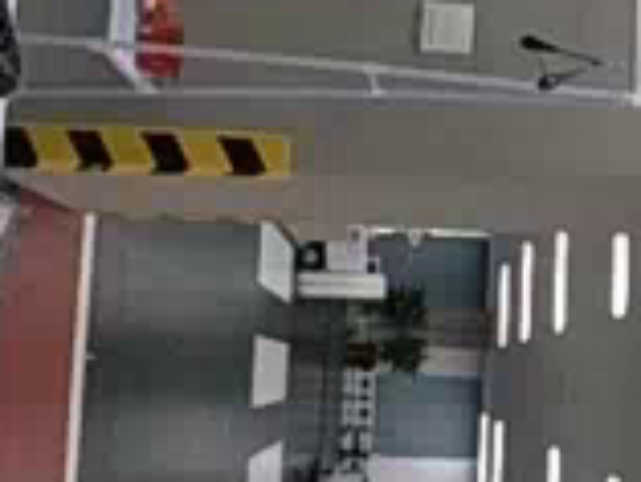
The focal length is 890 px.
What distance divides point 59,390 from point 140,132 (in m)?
1.15

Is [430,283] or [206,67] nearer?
[206,67]

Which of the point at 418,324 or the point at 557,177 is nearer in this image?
the point at 557,177

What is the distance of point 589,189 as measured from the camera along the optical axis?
2187 millimetres

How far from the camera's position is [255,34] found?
2.20 metres

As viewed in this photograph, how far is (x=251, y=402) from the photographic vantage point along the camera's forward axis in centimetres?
656.7

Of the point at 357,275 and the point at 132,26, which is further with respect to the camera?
the point at 357,275

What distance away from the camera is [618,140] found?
2067 millimetres

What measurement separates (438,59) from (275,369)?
5814 millimetres

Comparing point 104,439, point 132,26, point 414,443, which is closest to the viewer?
point 132,26

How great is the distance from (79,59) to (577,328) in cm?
646.3

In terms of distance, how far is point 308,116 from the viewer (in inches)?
84.53

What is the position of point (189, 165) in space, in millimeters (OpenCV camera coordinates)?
(-315, -181, 2195)

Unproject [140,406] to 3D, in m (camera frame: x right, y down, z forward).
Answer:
(-0.780, 0.727, 3.869)

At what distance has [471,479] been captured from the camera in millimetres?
11595

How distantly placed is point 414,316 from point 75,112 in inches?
398.04

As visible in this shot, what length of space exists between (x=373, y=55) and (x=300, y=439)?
796.9 cm

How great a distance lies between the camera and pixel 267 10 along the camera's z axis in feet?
7.25

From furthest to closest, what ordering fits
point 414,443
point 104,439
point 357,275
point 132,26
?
point 414,443 > point 357,275 > point 104,439 > point 132,26

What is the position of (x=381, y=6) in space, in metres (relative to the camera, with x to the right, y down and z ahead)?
(0.152, -0.567, 2.184)

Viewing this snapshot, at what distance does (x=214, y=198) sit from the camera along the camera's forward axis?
8.272 ft

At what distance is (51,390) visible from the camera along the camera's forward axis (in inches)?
112.50

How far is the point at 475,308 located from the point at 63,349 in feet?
31.29
